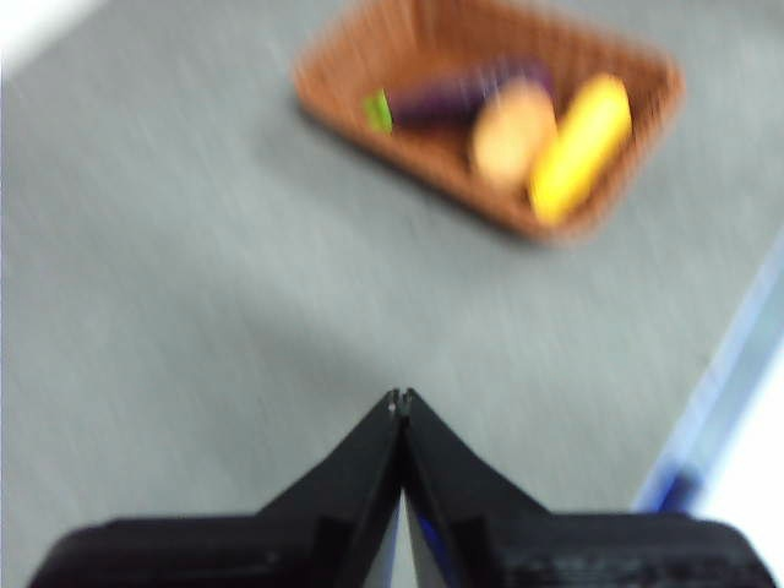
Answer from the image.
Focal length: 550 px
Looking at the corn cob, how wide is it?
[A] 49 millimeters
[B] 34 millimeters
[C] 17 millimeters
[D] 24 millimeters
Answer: A
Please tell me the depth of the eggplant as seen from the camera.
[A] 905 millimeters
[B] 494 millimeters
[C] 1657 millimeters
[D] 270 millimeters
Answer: B
